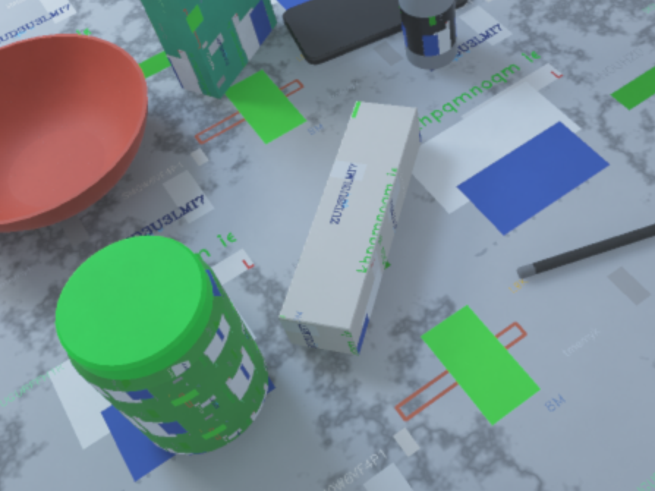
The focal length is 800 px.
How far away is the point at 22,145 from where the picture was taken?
2.198ft

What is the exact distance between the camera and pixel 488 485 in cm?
45.8

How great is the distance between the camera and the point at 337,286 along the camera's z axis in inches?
19.88

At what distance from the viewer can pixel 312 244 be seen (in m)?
0.526

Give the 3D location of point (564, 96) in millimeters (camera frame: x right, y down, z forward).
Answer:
(185, -117, 604)

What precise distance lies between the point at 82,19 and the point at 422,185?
0.377 m

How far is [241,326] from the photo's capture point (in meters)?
0.467

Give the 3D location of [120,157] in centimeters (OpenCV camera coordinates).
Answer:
(-14.2, -6.1, 57.1)

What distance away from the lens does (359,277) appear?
1.658 feet

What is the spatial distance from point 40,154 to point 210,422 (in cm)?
30.7

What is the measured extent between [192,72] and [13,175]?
16.0 centimetres

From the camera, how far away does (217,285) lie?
0.440m

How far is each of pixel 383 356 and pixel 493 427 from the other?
84mm

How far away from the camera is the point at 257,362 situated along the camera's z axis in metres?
0.491

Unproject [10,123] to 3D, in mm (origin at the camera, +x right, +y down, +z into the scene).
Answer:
(-254, -99, 674)

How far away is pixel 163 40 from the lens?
0.634 meters
